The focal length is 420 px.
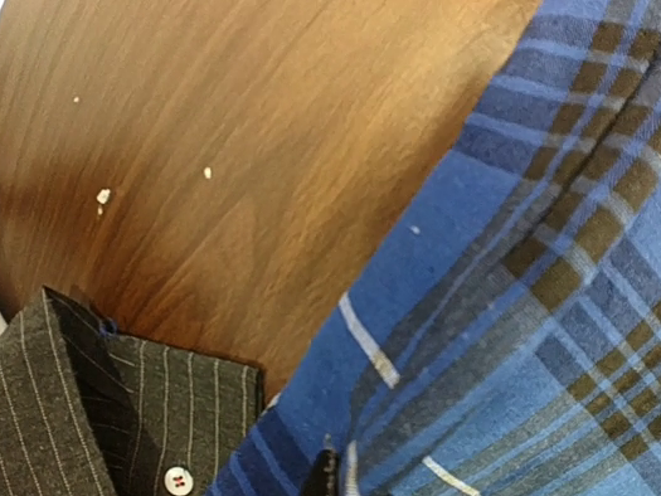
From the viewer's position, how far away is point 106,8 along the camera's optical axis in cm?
14.3

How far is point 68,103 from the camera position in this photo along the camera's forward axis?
15.6 centimetres

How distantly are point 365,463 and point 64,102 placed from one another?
18.4cm

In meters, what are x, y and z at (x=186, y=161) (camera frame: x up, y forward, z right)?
(0.029, 0.134, -0.048)

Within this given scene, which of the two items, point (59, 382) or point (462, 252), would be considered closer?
point (462, 252)

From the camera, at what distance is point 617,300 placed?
0.089 metres

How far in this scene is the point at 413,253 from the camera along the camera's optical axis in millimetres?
105

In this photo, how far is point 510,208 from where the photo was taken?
9.3 cm

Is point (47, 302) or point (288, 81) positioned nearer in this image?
point (288, 81)

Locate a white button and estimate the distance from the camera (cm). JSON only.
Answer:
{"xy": [176, 480], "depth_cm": 13.7}

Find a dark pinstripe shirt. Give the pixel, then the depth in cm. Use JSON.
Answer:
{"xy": [68, 439], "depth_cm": 11.6}

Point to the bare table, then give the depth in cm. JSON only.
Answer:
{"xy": [243, 98], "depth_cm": 12.3}

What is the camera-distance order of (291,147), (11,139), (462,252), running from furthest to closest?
1. (11,139)
2. (291,147)
3. (462,252)

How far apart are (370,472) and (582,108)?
0.094m

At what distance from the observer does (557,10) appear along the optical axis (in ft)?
0.279

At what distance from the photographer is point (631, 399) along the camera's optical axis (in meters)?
0.089

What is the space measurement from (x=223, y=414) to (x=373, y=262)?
77 millimetres

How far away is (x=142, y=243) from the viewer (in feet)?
0.479

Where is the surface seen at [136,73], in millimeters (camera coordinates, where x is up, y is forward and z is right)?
(65, 139, -73)

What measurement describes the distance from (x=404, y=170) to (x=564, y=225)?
0.142ft
